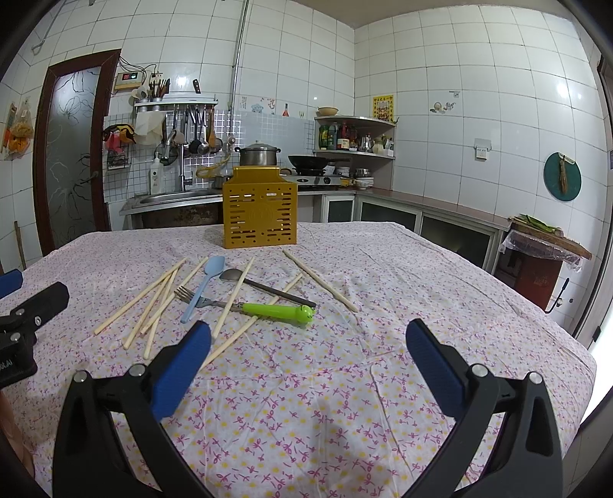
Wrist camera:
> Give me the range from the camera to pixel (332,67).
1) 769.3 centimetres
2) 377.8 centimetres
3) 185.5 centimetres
3) 185.5 centimetres
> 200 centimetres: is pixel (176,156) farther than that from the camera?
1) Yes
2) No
2) No
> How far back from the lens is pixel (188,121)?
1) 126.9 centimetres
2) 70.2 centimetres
1) 126.9 centimetres
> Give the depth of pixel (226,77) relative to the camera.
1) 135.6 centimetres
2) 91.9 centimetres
1) 135.6 centimetres
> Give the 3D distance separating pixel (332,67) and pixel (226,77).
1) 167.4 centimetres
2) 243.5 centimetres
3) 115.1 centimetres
3) 115.1 centimetres
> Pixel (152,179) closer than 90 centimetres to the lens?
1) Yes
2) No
2) No
